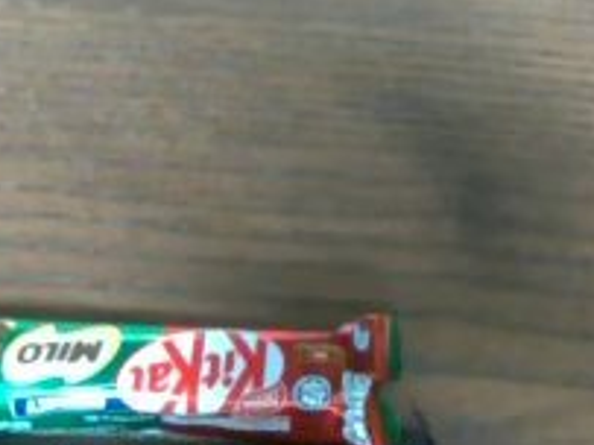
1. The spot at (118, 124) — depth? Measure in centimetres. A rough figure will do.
Roughly 30 cm
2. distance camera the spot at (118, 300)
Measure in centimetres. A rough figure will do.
Roughly 28 cm
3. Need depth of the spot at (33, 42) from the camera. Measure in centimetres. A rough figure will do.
Roughly 31 cm
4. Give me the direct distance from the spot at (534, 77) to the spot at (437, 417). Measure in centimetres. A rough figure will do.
Roughly 12 cm
